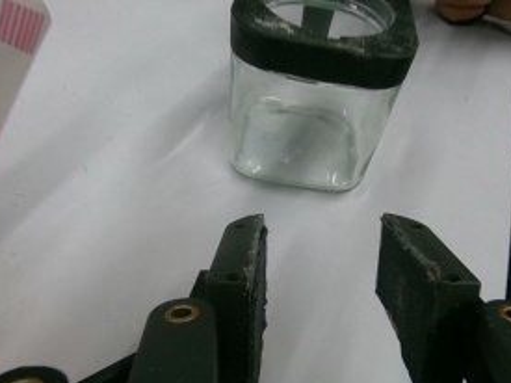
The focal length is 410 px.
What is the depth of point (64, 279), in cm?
16.4
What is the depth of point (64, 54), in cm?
25.3
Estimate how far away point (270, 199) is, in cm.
20.6
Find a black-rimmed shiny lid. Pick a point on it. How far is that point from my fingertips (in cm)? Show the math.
Where the fingertips would meet: at (322, 249), depth ≈ 11.4 cm
Black-rimmed shiny lid: at (363, 60), depth ≈ 14.5 cm
Ahead = object depth - fingertip depth = 14.5 - 11.4 = 3.1 cm
Right of the fingertips ≈ 1.7 cm
Down from the fingertips ≈ -6.6 cm
Straight-line distance = sqrt(ahead^2 + right^2 + down^2) = sqrt(3.1^2 + 1.7^2 + (-6.6)^2) = 7.5 cm
